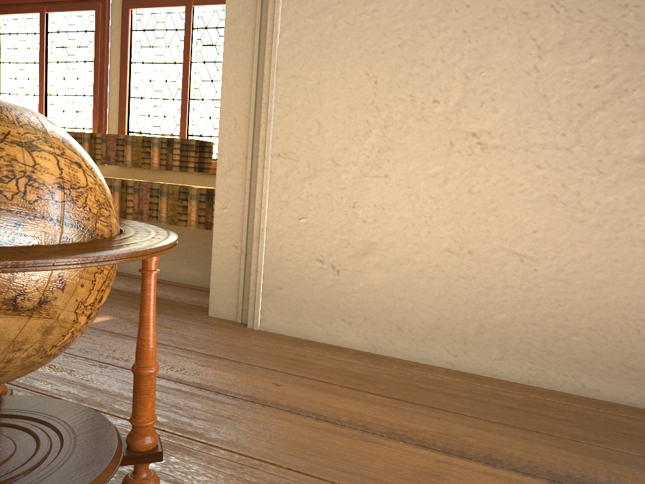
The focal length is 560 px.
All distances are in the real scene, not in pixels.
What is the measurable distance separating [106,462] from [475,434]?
70.2 inches

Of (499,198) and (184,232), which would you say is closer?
(499,198)

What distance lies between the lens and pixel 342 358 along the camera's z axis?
3.80 meters

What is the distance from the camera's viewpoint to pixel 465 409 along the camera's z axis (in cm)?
311

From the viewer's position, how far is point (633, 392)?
3356mm

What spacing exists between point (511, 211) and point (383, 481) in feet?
6.43

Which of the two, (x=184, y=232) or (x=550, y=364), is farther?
(x=184, y=232)

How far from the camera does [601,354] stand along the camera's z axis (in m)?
3.40

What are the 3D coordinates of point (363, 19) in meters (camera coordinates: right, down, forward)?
(0.28, -1.58, 3.78)

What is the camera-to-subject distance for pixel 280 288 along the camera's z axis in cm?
422

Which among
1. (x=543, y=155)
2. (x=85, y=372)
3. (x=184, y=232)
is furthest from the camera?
(x=184, y=232)

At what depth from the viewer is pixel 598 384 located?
135 inches

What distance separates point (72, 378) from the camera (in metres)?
3.08

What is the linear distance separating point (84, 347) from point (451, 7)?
3.20 m

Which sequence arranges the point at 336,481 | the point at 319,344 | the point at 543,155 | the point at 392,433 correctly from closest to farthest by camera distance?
the point at 336,481 < the point at 392,433 < the point at 543,155 < the point at 319,344

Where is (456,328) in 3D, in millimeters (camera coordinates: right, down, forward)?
(899, 504, 3731)

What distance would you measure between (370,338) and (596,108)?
6.74 feet

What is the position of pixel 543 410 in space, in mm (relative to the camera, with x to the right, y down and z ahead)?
(1262, 897, 3184)

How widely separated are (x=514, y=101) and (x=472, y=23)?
563 mm

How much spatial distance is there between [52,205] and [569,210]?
2.93m

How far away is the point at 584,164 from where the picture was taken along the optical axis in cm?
334

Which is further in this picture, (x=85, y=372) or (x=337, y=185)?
(x=337, y=185)

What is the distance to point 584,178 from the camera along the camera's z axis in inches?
132
